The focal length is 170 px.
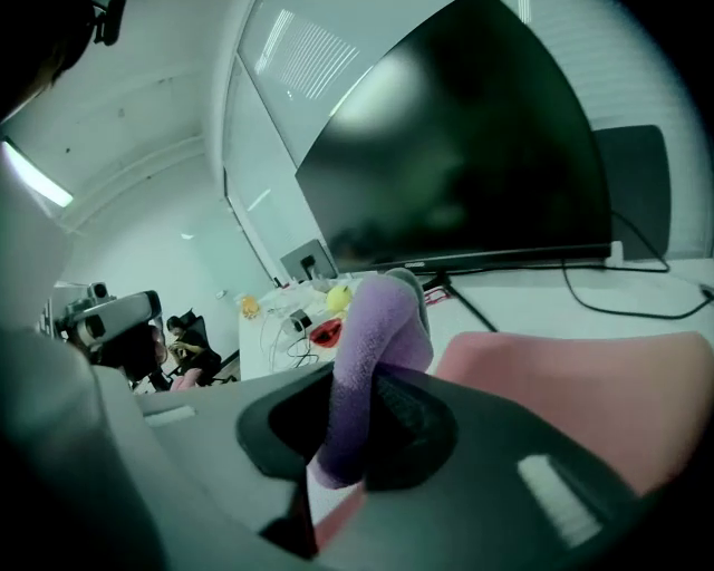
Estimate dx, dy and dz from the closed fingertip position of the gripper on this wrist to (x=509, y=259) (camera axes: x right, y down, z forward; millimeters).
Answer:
(233, -87, 90)

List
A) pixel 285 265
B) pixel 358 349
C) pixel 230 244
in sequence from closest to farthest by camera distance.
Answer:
pixel 358 349 < pixel 285 265 < pixel 230 244

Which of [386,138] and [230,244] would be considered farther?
[230,244]

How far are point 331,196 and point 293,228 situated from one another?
28.01 inches

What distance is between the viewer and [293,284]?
1.484 metres

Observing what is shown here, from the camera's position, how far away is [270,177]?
0.905 meters

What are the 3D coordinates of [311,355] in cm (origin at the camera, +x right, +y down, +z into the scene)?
(-11.0, 18.8, 40.8)

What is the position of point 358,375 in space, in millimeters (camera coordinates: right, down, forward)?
(2, 50, 85)

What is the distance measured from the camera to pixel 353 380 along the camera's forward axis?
8.4 cm

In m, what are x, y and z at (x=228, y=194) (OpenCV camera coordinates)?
(-2.054, -1.422, 2.192)

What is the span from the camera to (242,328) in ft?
3.126

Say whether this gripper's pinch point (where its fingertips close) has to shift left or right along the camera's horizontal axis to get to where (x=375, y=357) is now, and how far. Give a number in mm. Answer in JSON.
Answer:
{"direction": "right", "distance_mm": 18}

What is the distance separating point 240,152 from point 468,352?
5.877 feet

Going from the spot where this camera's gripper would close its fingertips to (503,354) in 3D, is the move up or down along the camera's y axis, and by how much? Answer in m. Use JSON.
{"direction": "down", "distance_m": 0.050}

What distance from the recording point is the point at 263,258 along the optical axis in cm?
243.1

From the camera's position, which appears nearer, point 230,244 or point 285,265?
point 285,265

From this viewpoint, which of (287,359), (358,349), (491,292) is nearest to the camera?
(358,349)

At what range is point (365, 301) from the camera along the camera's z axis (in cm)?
9.8

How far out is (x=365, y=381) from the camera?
8.4cm

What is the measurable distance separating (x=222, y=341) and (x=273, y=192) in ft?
9.305

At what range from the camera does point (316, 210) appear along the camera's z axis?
19.99 inches

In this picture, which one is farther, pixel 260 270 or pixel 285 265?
pixel 260 270

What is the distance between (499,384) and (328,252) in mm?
849

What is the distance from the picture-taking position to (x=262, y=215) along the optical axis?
53.10 inches

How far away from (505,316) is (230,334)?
3456 millimetres

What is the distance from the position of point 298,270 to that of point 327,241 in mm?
836

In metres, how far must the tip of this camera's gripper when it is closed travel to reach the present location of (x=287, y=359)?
0.407
